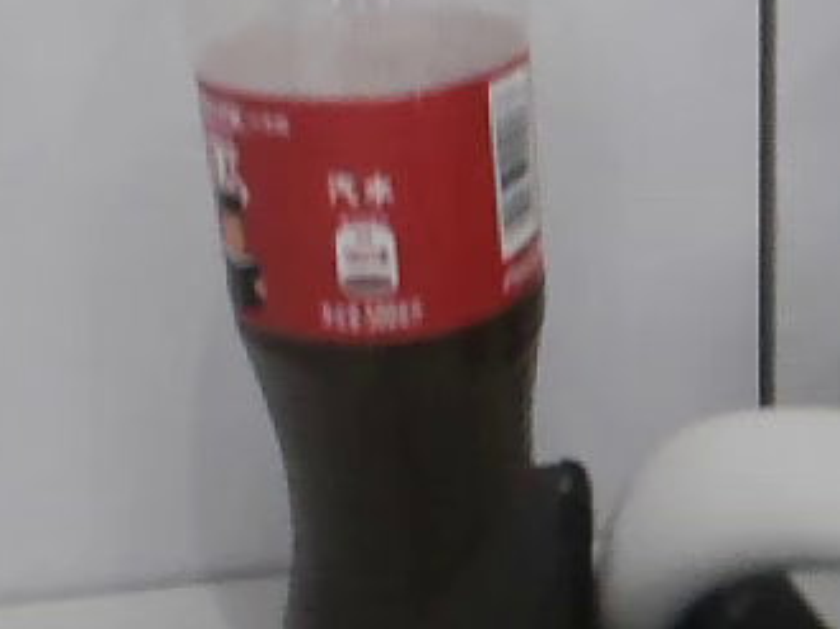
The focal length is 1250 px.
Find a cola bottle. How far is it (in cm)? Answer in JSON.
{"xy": [357, 21], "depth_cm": 21.4}
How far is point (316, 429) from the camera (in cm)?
23.6
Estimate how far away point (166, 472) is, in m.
0.33
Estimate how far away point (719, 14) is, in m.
0.30
